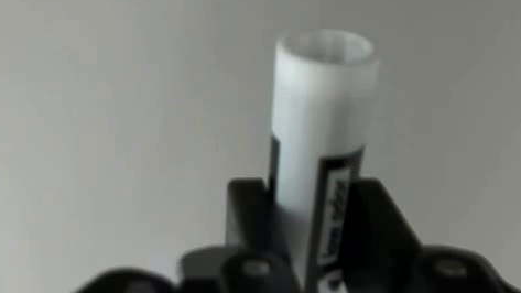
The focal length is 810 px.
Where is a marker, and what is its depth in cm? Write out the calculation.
Pixel: (328, 64)
Endpoints: (269, 172), (354, 178)
Apparent span = √((354 - 269)² + (178 - 172)²) = 85 px
Actual span ≈ 1.6 cm
Distance from the camera = focal length × actual span / apparent span = 810 × 1.6 / 85 = 15.2 cm
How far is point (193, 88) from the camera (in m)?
0.28
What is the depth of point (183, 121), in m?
0.27
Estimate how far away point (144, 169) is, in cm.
26.0
